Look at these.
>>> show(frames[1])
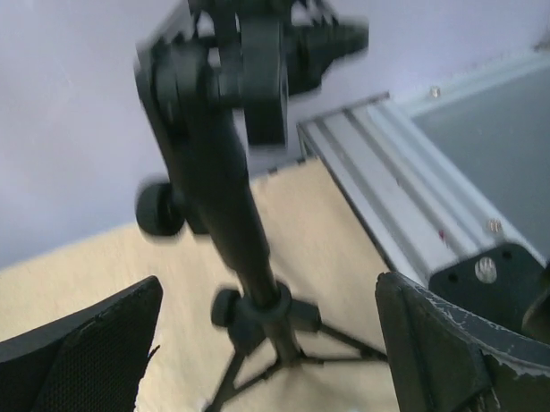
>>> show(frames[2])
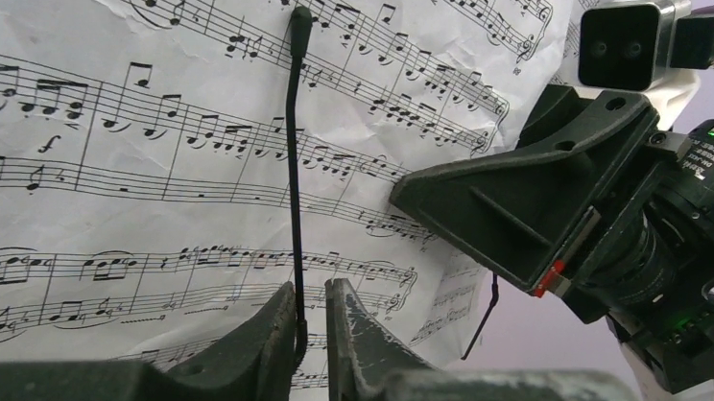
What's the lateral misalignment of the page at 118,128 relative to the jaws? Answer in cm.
4.5 centimeters to the left
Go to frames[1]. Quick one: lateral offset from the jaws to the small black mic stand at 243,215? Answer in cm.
0.9 centimeters to the left
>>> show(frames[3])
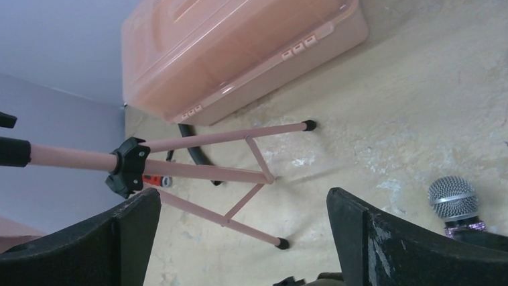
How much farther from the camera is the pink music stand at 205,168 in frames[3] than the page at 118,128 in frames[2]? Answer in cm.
33.1 centimeters
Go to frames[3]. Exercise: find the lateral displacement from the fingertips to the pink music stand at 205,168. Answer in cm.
5.9 centimeters to the left
